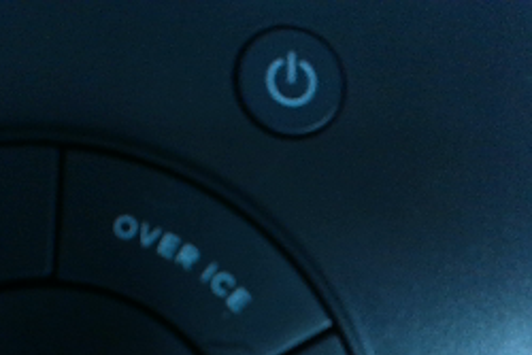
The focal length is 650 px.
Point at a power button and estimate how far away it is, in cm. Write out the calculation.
Pixel: (290, 77)
Endpoints: (289, 28), (289, 134)
Size in pixels = 134 − 28 = 106 px
Real size ≈ 1.2 cm
Distance from the camera = focal length × real size ÷ size in pixels = 650 × 1.2 ÷ 106 = 7.4 cm
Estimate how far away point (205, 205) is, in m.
0.066
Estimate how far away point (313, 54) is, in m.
0.071
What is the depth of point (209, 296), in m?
0.065
